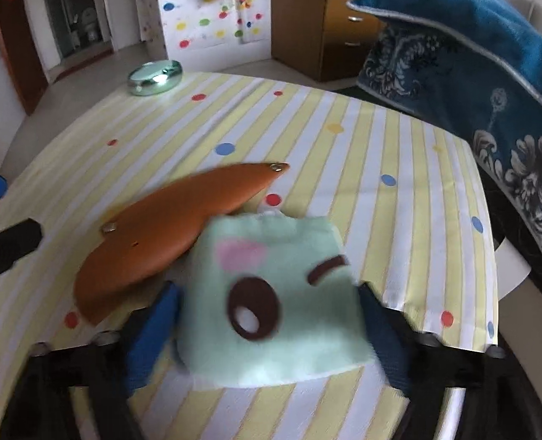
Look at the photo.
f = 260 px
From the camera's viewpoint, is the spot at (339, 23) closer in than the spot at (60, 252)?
no
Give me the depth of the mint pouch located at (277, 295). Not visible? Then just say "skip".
104 mm
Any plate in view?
no
